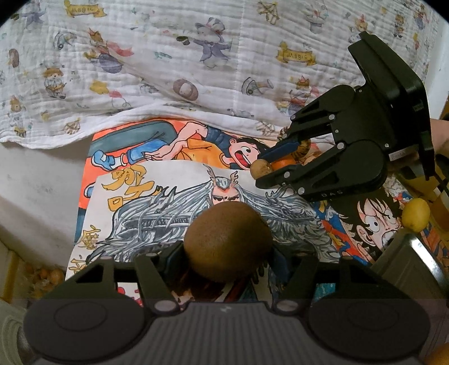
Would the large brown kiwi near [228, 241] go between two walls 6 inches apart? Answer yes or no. Yes
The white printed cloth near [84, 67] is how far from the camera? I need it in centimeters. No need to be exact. It's roughly 20 centimeters from the lens.
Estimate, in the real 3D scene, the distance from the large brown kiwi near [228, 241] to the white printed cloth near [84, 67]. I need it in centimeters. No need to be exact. About 31 centimeters apart.
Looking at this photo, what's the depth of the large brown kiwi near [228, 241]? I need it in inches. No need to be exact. I'd say 5 inches.
